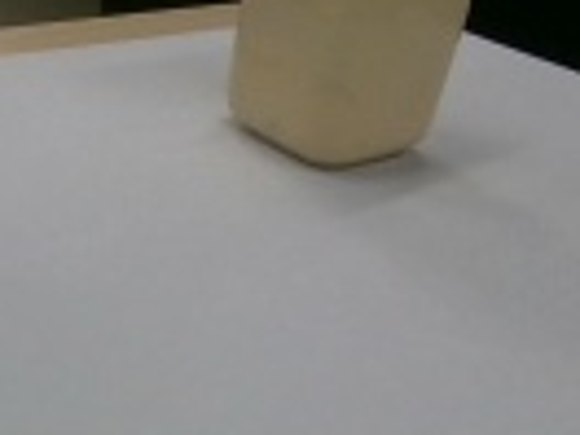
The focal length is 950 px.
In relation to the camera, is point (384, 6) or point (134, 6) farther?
point (134, 6)

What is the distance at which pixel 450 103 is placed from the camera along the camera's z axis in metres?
0.59

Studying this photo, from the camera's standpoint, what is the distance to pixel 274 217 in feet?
1.35

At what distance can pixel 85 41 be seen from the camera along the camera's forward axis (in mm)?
624

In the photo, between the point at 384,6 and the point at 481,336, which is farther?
the point at 384,6

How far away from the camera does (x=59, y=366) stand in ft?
0.94

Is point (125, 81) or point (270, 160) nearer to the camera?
point (270, 160)

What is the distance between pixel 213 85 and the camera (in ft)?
1.77

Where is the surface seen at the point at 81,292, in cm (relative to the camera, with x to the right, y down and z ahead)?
(-7.2, 2.6, 32.6)

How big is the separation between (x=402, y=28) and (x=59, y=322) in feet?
0.70

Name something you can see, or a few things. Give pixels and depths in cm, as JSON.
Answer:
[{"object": "cup", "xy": [353, 24], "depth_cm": 43.1}]

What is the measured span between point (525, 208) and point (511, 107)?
14.6 cm

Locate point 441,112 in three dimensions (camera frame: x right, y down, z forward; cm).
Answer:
(8.1, -5.8, 57.6)

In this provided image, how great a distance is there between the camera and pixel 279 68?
1.490 feet

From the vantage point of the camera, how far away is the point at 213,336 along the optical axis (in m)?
0.32

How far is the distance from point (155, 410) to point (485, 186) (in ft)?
0.83

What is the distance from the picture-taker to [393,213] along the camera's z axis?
1.436 feet

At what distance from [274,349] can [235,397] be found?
0.03 m
